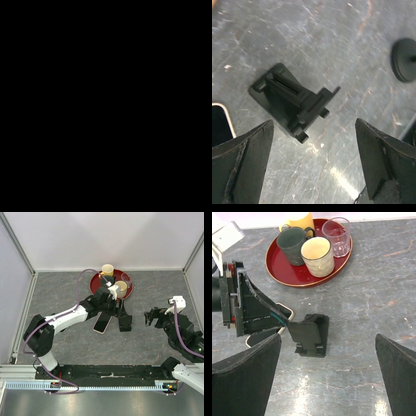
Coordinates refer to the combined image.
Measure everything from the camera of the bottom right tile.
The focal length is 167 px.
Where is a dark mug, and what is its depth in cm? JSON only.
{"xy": [291, 242], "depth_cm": 51.8}
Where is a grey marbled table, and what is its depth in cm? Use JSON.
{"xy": [407, 288], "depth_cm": 45.6}
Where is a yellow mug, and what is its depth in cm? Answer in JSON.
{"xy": [296, 218], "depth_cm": 50.9}
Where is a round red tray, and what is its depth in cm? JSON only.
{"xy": [281, 269], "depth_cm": 56.9}
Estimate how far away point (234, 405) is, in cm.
7.7
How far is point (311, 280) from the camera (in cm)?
52.1
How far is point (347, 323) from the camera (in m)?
0.446
